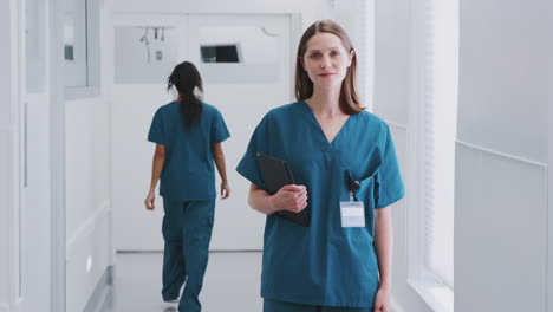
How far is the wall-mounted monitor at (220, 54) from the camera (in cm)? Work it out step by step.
Edge pixels: (200, 54), (239, 53)
Real size ≈ 33.7 cm
Size in pixels = √((239 - 200)² + (54 - 53)²) = 39 px
Focal length ≈ 880 px
Depth = focal length · real size / size in pixels = 880 · 33.7 / 39 = 760.4 cm
